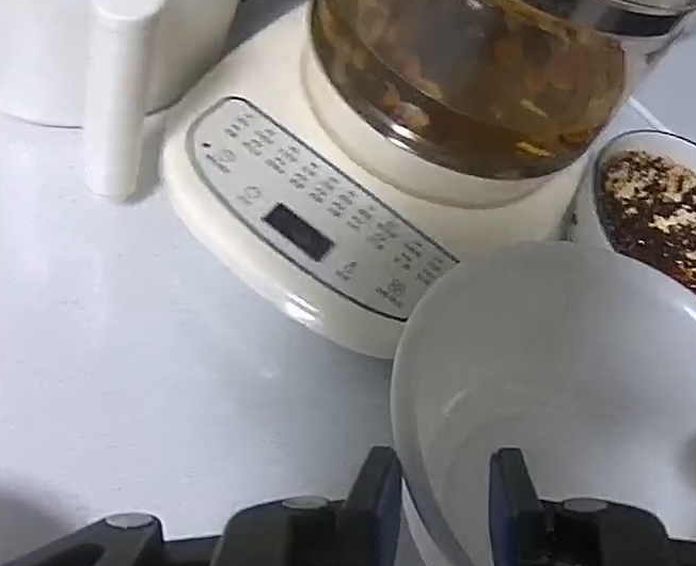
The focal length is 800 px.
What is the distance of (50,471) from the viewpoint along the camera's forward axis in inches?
11.62

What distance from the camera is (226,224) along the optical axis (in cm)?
33.2

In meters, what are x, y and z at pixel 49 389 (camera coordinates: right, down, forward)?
(-0.123, 0.043, 0.311)

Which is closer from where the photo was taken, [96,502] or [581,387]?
[581,387]

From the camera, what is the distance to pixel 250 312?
14.01 inches

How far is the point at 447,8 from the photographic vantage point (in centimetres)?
28.5

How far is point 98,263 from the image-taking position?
0.34 meters

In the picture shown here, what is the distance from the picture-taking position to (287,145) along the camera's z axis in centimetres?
36.2

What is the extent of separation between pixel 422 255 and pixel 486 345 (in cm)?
15.9

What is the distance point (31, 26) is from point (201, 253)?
5.04 inches

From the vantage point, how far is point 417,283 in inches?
13.56

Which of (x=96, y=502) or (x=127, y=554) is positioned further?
(x=96, y=502)

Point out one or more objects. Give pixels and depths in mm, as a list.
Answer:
- white deep plate (591, 381): 206 mm

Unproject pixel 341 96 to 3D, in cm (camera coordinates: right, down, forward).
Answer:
(-0.4, -8.2, 34.7)

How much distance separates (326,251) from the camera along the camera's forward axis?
1.114 feet

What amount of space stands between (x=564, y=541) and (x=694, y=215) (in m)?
0.37

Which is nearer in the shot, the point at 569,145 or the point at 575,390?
the point at 575,390

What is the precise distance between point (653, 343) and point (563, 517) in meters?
0.11
